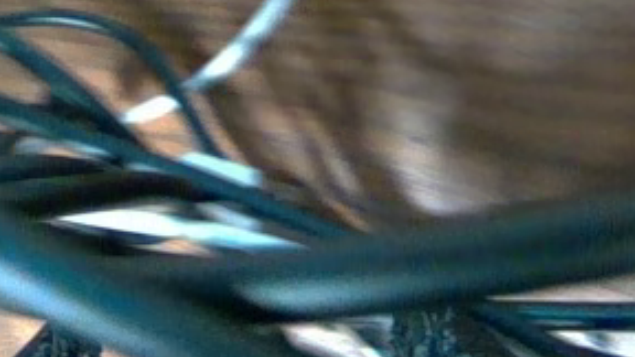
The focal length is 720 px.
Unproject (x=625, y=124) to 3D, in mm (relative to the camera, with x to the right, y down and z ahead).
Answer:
(50, -9, 125)

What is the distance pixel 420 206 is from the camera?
0.475 feet

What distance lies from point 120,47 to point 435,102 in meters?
0.090

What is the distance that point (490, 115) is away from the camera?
0.446 ft

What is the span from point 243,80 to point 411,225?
2.01 inches

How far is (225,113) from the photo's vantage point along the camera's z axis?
0.168m

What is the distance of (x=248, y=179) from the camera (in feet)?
0.544

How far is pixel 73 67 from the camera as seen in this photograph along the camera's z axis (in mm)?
196

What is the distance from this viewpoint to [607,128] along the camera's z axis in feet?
0.413

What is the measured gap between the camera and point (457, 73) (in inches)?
5.44

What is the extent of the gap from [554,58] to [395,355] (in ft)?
0.217

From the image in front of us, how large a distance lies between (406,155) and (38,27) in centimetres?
12.4

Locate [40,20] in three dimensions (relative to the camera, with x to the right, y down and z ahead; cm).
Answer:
(-8.2, -4.6, 20.0)

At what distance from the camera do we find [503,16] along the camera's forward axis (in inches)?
5.23

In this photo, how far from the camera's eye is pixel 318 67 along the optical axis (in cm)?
15.4

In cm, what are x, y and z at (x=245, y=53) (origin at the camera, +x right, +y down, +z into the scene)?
(-1.7, -2.9, 16.4)

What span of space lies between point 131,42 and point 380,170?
0.253 feet

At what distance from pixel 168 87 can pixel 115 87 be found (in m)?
0.022
